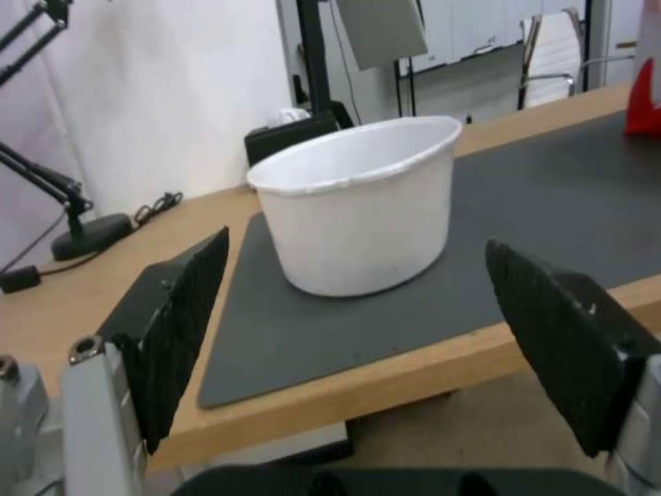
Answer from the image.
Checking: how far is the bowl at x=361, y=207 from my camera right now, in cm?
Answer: 27.8
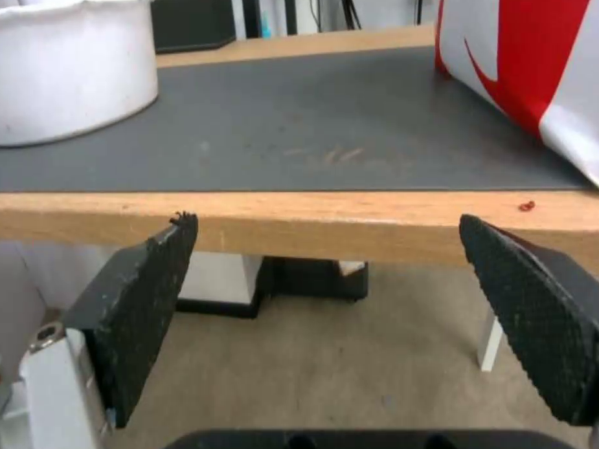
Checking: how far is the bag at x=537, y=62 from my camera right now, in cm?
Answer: 19.6
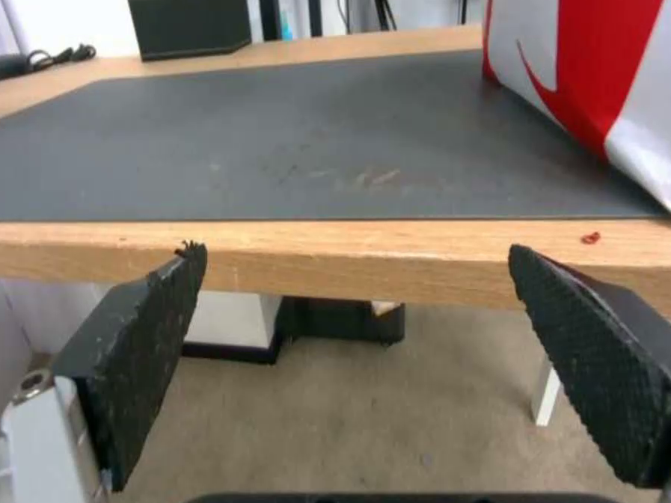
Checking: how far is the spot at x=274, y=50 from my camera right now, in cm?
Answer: 71.9
